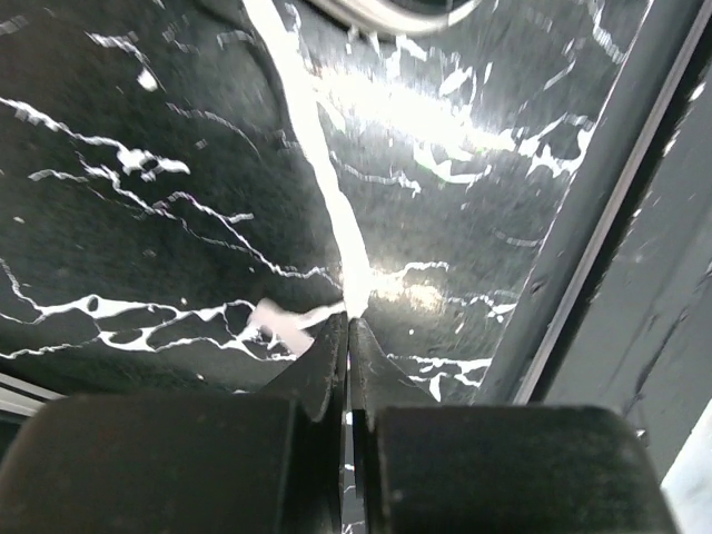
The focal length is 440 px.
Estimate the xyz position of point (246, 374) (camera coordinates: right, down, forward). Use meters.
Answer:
(-0.055, 0.051, 0.213)

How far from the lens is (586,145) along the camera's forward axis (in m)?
0.212

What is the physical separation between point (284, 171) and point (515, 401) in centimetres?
18.9

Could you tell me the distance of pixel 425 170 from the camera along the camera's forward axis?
19.9 centimetres

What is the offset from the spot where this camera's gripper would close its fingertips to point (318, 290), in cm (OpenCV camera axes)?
(-1.7, -1.0, 5.8)

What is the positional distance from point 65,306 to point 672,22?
30.6cm

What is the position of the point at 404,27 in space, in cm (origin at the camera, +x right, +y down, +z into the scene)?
(1.7, -8.9, 15.7)

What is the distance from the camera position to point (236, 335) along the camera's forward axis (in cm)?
20.5

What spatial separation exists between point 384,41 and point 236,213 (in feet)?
0.312

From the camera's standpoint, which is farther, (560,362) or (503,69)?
(560,362)

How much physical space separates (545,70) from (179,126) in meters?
0.163

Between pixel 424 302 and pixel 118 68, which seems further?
pixel 424 302

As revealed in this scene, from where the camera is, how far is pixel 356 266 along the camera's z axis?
0.680 ft

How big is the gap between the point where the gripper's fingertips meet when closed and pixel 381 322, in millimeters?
71

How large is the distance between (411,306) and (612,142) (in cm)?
13.1

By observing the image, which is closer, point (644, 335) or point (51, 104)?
point (51, 104)

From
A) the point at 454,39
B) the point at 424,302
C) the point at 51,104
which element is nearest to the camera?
the point at 51,104

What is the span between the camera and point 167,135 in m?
0.174

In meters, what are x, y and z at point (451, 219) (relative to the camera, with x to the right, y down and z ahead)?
(0.045, -0.025, 0.209)

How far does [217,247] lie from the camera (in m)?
0.191

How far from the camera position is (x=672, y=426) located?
27.9 cm

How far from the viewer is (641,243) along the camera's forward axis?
9.16 inches

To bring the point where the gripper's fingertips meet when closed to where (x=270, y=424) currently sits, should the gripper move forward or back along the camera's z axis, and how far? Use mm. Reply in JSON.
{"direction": "back", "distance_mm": 116}

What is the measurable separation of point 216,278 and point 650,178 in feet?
0.735

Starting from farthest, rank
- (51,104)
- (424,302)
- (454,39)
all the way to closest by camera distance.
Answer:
(424,302) > (454,39) > (51,104)

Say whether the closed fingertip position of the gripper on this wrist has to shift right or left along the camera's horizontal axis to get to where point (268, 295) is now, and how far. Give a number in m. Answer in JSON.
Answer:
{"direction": "left", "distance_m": 0.040}

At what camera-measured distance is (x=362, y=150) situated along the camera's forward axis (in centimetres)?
19.1
